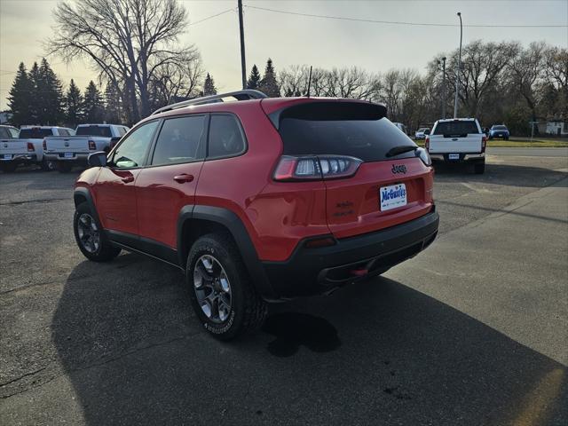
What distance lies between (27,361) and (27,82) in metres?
83.7

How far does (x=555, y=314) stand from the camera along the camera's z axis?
3270 mm

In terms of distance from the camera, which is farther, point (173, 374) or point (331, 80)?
point (331, 80)

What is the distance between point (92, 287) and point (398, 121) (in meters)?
76.0

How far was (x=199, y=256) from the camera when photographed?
9.76 ft

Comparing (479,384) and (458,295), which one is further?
(458,295)

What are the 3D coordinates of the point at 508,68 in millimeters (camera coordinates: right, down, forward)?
(35756, -23011, 62438)

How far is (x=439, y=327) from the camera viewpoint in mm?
3076

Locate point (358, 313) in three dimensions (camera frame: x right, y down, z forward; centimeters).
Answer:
(64, 87, 336)

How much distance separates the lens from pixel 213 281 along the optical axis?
2.99m

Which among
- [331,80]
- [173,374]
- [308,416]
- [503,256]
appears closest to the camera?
[308,416]

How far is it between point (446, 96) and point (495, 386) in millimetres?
71663

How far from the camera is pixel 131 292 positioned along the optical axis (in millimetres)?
3867

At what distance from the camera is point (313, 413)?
7.09ft

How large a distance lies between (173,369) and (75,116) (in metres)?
89.7

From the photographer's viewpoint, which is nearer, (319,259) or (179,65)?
(319,259)

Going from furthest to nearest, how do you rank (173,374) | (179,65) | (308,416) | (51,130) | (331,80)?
1. (331,80)
2. (179,65)
3. (51,130)
4. (173,374)
5. (308,416)

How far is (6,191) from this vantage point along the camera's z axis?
1113cm

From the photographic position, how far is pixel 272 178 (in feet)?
8.02

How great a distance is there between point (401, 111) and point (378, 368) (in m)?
77.0

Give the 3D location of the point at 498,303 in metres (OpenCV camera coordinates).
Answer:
(1.93, 0.81, 3.52)

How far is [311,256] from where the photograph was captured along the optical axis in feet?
7.80

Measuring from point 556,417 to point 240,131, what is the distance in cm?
253
